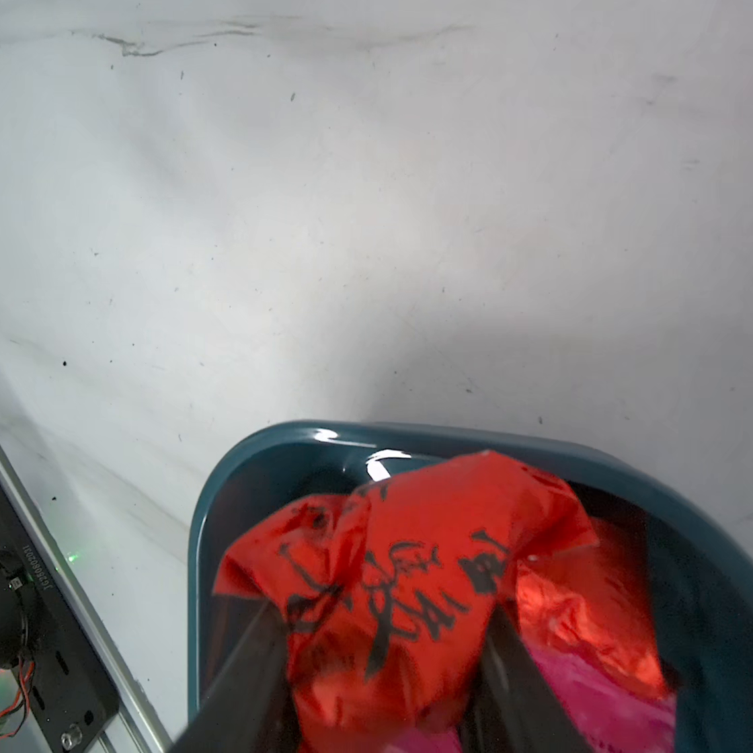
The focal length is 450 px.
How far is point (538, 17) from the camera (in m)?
0.160
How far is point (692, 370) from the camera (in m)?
0.143
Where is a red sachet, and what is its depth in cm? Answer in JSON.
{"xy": [382, 569], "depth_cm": 7.2}
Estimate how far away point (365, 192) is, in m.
0.189
